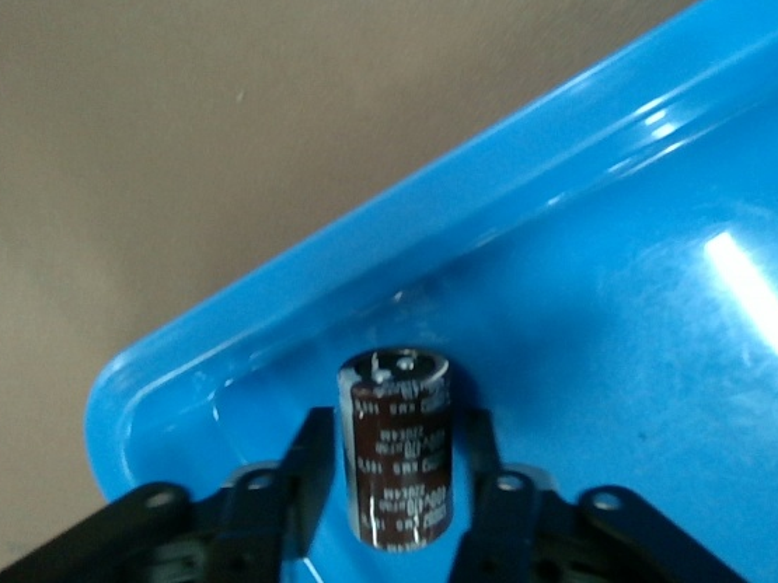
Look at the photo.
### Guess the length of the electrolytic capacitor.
Best guess, 5 cm.

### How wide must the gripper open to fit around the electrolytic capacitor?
3 cm, roughly.

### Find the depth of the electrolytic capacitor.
Looks like 13 cm.

